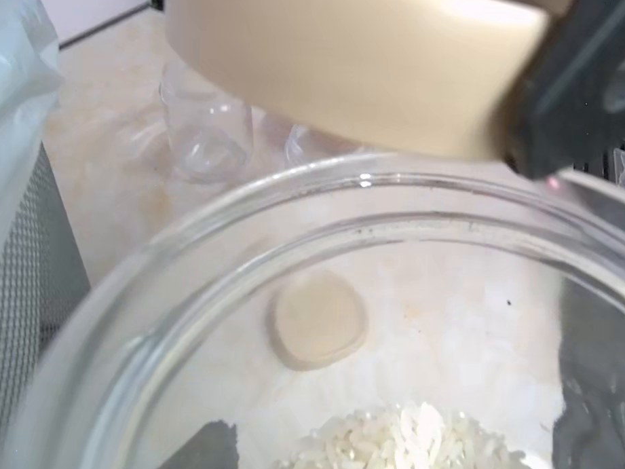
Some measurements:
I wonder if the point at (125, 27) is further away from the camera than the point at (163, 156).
yes
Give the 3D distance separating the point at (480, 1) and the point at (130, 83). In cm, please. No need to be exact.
approx. 64 centimetres
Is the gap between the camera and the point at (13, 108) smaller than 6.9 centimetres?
no
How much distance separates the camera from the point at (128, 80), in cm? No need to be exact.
approx. 63 centimetres
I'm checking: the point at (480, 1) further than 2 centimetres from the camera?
yes
